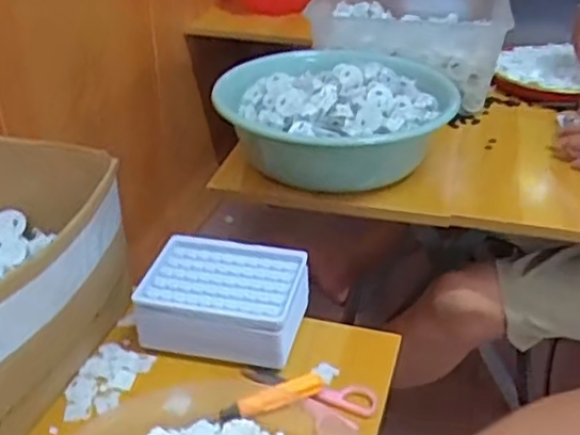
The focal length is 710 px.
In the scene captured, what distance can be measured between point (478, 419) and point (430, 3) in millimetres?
681

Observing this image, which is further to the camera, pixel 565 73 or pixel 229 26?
pixel 229 26

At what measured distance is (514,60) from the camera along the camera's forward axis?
3.692ft

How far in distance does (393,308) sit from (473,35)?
57.9 cm

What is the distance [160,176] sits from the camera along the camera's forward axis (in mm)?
1606

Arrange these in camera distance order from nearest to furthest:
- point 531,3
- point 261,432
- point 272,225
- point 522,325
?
point 261,432, point 522,325, point 272,225, point 531,3

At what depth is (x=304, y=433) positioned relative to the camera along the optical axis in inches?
20.98

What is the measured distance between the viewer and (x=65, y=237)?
0.54 meters

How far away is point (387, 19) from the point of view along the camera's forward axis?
1.04 metres

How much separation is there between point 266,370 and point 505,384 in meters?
0.60

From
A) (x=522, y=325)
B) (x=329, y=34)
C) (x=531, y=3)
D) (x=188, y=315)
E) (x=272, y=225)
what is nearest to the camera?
(x=188, y=315)

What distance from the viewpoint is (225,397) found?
55.5 centimetres

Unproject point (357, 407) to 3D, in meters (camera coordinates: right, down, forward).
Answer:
(0.054, 0.151, 0.560)

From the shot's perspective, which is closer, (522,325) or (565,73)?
(522,325)

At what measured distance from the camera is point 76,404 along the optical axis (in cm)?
56.8

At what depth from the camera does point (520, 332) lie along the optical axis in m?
0.92

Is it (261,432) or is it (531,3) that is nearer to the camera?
(261,432)

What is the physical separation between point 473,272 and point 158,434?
0.51 metres

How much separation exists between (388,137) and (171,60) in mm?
694

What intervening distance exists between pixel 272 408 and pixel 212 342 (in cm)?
8.1

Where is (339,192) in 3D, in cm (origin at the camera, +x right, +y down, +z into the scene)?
(5.9, -3.0, 84.0)

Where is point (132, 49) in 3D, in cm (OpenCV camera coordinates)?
(-28.7, -30.6, 130.8)

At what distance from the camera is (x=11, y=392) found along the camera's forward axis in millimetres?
517
